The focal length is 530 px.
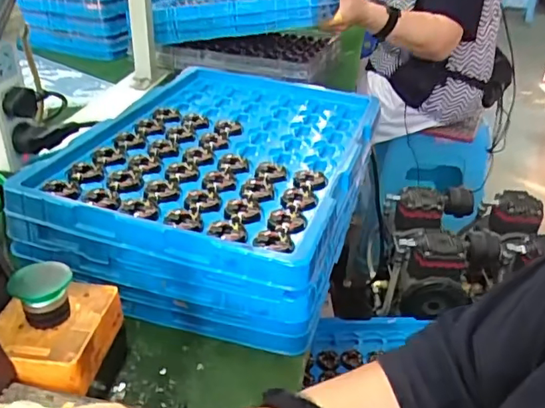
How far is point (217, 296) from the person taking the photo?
416mm

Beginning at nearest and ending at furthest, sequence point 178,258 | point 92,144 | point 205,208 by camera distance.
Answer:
point 178,258 → point 205,208 → point 92,144

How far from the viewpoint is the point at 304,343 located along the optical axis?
42.3cm

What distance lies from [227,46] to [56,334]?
75.8 cm

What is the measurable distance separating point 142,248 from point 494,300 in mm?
260

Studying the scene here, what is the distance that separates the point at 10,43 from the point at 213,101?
0.236 metres

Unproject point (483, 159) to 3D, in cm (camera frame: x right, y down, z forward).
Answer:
(62.4, -13.1, 154.1)

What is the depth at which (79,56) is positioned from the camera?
1.130 m

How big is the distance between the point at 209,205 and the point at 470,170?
50.62 inches

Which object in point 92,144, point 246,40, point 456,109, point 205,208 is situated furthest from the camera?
point 456,109

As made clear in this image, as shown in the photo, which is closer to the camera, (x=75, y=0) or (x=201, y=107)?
(x=201, y=107)

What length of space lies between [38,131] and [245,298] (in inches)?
13.03

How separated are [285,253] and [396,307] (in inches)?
25.40

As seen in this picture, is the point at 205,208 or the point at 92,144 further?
the point at 92,144

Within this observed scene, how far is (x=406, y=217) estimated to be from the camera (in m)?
1.030

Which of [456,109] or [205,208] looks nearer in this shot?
[205,208]

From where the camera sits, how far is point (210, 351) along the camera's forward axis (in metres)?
0.428

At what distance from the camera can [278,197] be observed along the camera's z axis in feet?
1.585

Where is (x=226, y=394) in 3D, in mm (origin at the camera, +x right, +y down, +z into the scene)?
(-34, 141, 390)

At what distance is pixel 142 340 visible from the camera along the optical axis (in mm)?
434

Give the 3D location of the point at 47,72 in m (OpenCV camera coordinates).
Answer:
(-0.418, -0.244, 0.985)

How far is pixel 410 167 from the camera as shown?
159.1 cm

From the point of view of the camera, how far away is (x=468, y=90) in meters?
1.409
